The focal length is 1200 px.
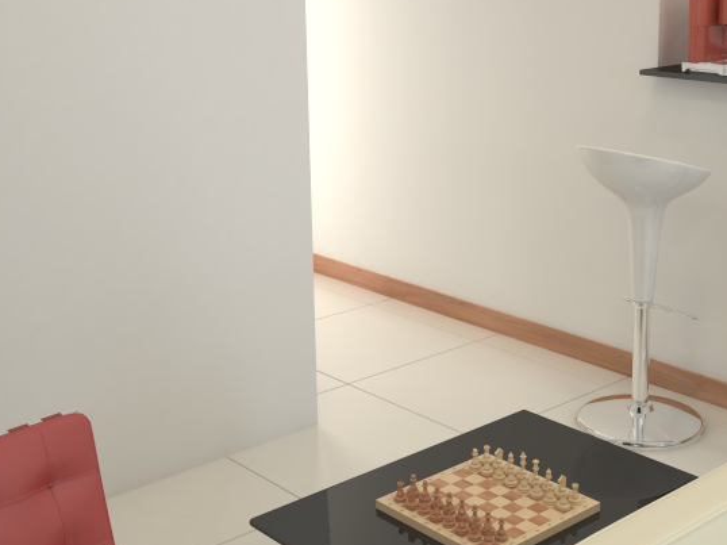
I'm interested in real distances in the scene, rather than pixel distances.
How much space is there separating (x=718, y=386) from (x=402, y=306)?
1681 mm

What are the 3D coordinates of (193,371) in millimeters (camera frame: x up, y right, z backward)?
(-313, -543, -3915)

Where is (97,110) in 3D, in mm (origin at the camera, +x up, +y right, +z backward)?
(474, -773, -3499)

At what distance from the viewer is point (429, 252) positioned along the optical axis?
5.44 m

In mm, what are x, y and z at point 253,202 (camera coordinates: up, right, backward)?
(231, -359, -3924)

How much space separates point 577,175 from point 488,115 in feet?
1.72

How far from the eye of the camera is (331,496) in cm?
285

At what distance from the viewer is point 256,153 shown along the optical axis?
12.8 ft

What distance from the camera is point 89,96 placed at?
347 cm

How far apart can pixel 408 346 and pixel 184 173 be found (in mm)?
1631

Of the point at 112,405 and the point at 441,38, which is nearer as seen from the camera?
the point at 112,405

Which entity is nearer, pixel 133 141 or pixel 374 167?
pixel 133 141

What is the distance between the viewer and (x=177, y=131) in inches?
145

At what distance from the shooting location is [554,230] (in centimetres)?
481

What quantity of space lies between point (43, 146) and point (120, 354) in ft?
2.30

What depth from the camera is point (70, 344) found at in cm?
361

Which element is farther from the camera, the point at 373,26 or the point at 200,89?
the point at 373,26

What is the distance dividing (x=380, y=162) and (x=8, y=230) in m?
2.46

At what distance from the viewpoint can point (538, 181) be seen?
4829mm

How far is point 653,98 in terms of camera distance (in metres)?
4.30

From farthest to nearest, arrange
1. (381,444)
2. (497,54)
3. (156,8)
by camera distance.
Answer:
(497,54), (381,444), (156,8)

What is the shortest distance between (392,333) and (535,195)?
890 millimetres

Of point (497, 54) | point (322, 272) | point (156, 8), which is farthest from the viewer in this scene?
point (322, 272)
